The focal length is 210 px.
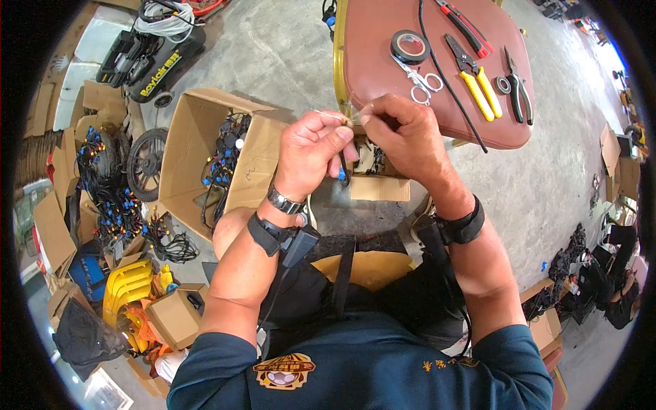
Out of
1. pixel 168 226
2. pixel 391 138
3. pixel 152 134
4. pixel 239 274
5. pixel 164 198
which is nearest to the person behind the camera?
pixel 391 138

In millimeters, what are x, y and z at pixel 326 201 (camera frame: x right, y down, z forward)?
(-27, -27, 789)

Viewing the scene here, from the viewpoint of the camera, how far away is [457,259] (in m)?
0.261

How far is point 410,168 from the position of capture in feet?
0.742

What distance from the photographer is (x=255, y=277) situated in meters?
0.287

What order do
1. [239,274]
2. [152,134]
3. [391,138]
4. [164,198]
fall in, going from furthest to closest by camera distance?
[152,134] → [164,198] → [239,274] → [391,138]

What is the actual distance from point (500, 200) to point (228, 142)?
44.73 inches

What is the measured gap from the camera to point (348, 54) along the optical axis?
10.41 inches

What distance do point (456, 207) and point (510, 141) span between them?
0.198 meters

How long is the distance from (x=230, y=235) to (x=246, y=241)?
2.93 inches

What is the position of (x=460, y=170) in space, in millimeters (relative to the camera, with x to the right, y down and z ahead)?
(487, -147, 691)

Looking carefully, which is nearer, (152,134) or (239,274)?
(239,274)

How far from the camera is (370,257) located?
53.7cm

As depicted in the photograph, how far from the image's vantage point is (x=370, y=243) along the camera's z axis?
0.749m

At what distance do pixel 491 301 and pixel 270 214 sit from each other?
0.340 meters

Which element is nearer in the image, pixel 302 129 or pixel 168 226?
pixel 302 129

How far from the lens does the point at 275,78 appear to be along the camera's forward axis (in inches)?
27.12

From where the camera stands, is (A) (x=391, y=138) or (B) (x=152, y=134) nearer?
(A) (x=391, y=138)

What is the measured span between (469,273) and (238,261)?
1.097 feet

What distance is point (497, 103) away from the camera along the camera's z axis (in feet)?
0.759

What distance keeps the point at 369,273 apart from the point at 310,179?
13.93 inches

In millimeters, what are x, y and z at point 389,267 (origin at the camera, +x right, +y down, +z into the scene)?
(142, 151, 506)

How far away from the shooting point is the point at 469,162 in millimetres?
677
